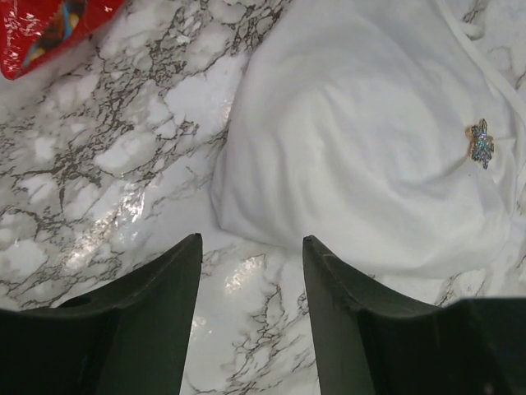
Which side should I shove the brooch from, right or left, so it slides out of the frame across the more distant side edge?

right

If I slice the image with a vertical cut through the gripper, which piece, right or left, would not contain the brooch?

left

